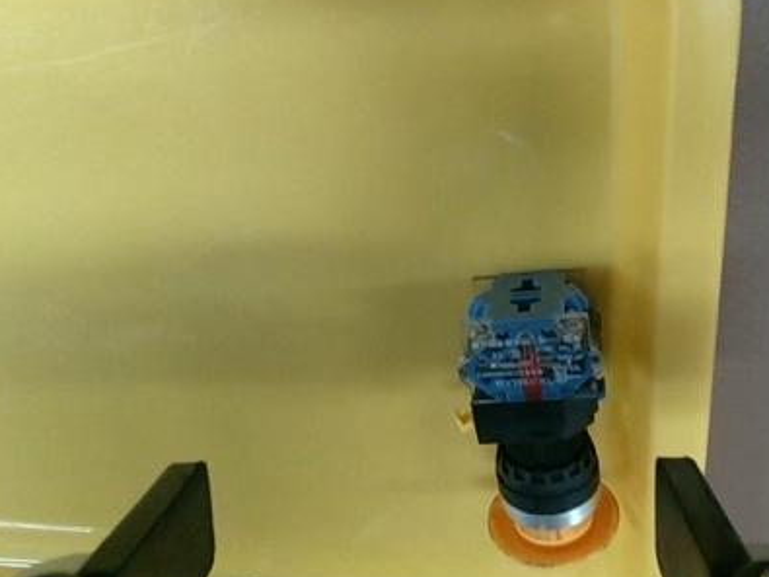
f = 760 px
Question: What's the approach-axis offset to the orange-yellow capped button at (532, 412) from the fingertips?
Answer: Approximately 0.028 m.

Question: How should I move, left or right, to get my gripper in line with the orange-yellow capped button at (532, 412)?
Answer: Right.

